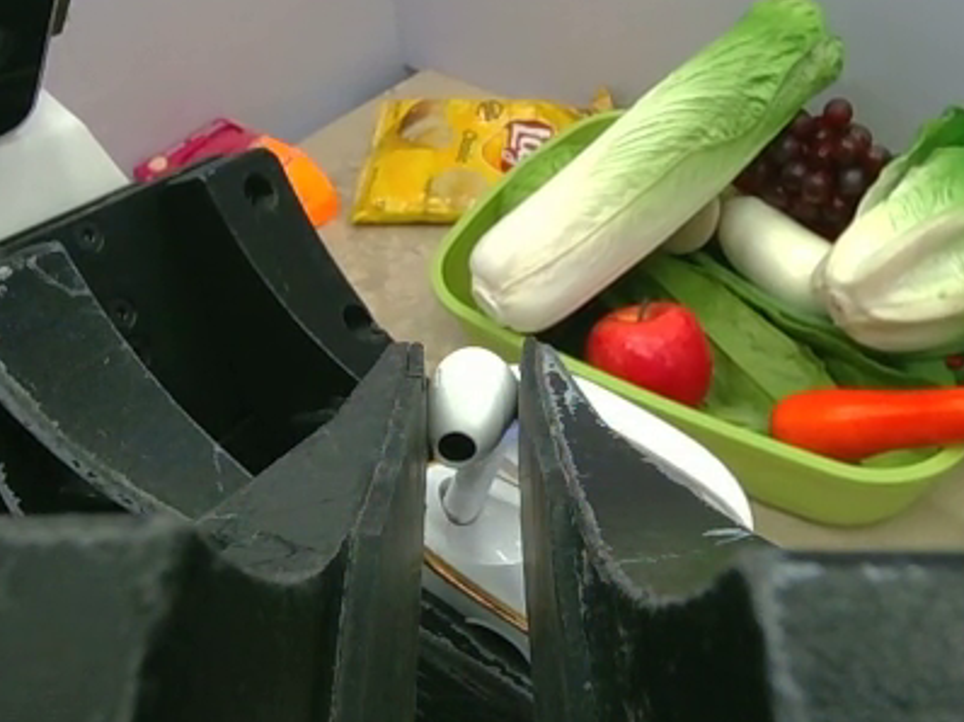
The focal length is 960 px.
- For the carrot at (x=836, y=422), what's the left/right correction for the gripper?
(A) right 7.5 in (B) left 7.5 in
- (A)
- Tell me the along-axis distance from the gripper's tips to the apple.
(A) 9.2 in (B) 13.5 in (C) 19.8 in (D) 29.0 in
- (A)
- I need to know whether the tray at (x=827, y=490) is less than 30 in from the hand's fingertips.
(A) No (B) Yes
- (B)
- Depth of the carrot from the viewer?
(A) 13.3 in (B) 5.8 in (C) 20.1 in (D) 8.8 in
- (C)
